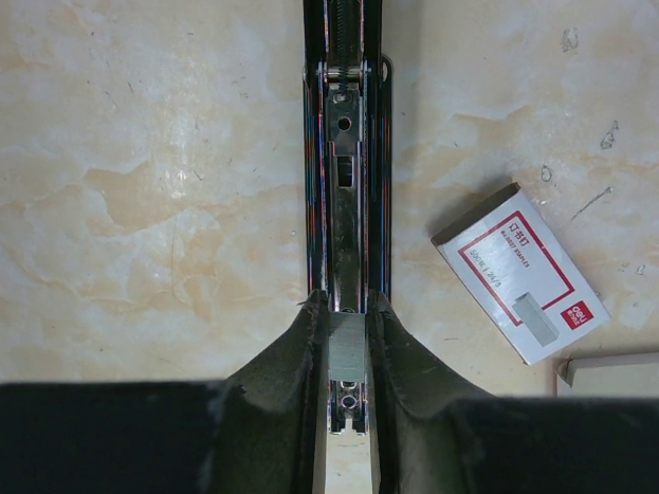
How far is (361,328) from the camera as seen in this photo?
0.521 ft

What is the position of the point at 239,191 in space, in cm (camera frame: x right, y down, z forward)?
(-3.6, -2.2, 18.8)

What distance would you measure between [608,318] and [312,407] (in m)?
0.157

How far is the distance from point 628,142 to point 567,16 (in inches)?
2.01

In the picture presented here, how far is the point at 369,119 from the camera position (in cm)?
14.4

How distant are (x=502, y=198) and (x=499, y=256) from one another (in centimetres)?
2.2

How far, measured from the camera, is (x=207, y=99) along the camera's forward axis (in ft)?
0.577

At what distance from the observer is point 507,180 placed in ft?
0.567

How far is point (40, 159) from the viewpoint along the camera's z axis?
0.193 metres

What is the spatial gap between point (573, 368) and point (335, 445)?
0.119 metres

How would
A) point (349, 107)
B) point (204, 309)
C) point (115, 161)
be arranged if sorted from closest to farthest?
point (349, 107) < point (115, 161) < point (204, 309)

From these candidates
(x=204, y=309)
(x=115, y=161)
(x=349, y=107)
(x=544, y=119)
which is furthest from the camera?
(x=204, y=309)

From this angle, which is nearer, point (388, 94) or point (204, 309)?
point (388, 94)

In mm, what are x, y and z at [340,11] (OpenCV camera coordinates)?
(3, -70, 135)

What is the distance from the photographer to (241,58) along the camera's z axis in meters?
0.169

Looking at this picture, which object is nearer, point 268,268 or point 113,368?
point 268,268

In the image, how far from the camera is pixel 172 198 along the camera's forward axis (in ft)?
0.630

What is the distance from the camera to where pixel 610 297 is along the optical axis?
0.185 meters

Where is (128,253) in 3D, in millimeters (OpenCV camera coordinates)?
(-88, 3, 204)

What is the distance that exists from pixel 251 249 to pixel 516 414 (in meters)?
0.171

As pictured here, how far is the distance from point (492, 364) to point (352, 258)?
0.095 metres

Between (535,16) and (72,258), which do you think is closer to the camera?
(535,16)

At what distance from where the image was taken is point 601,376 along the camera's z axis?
7.56 inches
